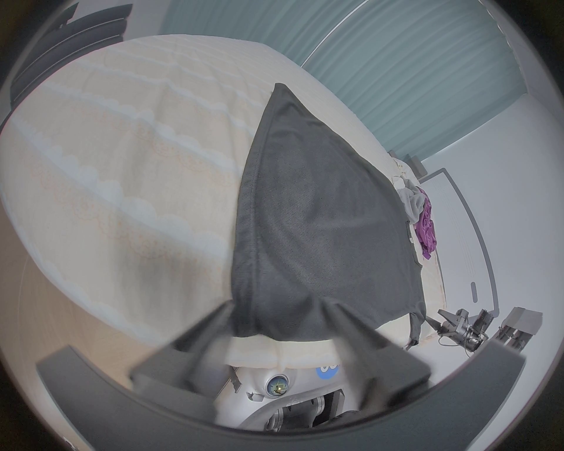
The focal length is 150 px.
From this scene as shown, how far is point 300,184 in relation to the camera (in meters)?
0.178

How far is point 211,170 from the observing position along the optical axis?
0.122 metres

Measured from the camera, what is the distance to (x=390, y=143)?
1426 mm

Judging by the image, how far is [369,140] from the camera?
762 mm

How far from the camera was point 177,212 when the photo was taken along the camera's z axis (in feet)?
0.311

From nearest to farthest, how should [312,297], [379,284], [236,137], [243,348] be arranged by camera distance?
[243,348] < [312,297] < [236,137] < [379,284]

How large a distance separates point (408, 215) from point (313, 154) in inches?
22.71

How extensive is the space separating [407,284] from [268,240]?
37.5 cm

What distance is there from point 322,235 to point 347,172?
193 millimetres

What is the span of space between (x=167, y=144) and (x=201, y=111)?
69 millimetres

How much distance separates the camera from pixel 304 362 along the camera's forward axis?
0.373 feet

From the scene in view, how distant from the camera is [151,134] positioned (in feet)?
0.315

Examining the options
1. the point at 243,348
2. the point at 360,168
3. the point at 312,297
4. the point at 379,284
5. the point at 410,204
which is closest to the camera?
the point at 243,348

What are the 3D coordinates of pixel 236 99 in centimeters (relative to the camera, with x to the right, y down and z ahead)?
(-6.6, -18.6, 18.2)

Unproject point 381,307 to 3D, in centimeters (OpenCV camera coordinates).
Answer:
(15.7, 12.9, 19.5)

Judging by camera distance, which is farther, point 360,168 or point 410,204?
point 410,204

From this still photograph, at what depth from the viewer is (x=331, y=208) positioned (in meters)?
0.196

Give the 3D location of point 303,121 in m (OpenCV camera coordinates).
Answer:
(0.044, -0.203, 0.262)

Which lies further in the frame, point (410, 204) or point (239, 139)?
point (410, 204)

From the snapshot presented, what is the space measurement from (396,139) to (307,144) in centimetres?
191.7

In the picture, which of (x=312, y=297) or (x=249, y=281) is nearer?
(x=249, y=281)

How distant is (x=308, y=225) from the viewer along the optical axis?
0.522 ft

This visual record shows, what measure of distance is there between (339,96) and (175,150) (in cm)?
169.5
